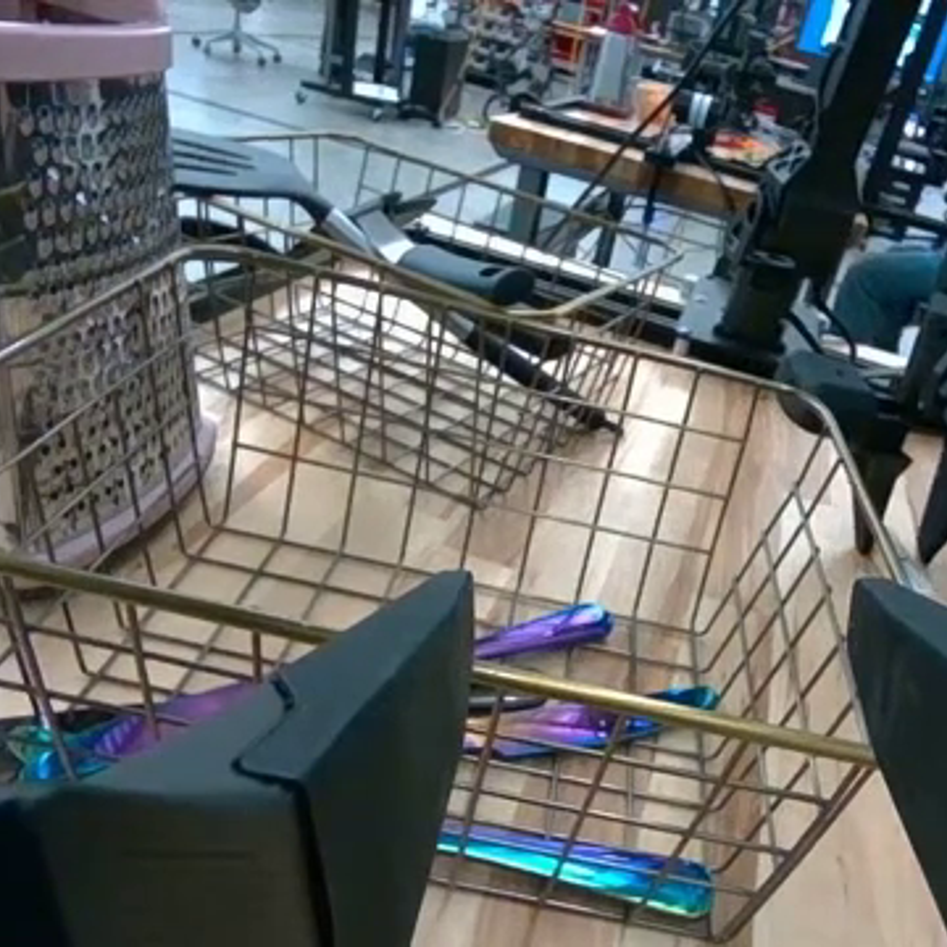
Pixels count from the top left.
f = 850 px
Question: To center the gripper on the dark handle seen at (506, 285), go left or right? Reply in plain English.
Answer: Compared with the jaws, the dark handle seen at (506, 285) is off to the left.

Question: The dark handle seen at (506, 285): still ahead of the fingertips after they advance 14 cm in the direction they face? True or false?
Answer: true

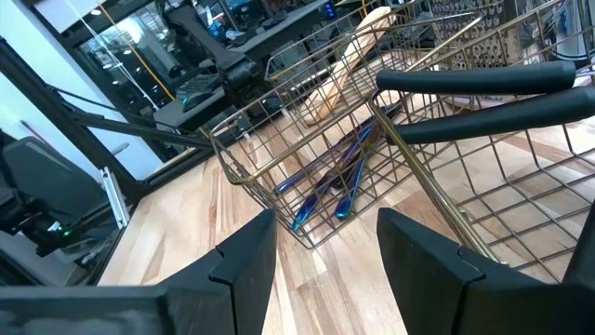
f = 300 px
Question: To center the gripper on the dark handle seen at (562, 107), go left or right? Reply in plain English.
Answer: Compared with the jaws, the dark handle seen at (562, 107) is off to the right.

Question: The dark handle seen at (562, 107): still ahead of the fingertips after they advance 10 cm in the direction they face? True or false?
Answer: false

